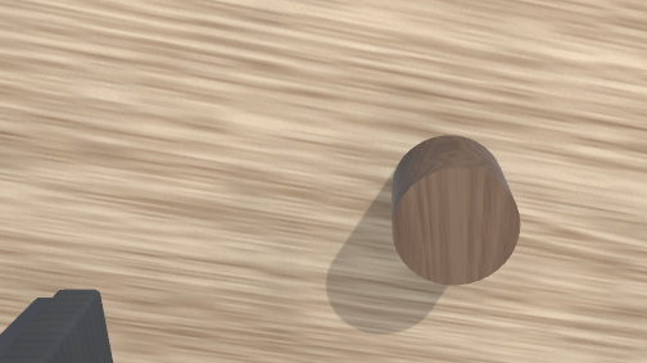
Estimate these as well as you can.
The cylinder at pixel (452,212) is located 10 centimetres from the end effector's fingertips.
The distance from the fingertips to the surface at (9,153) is 18 centimetres.
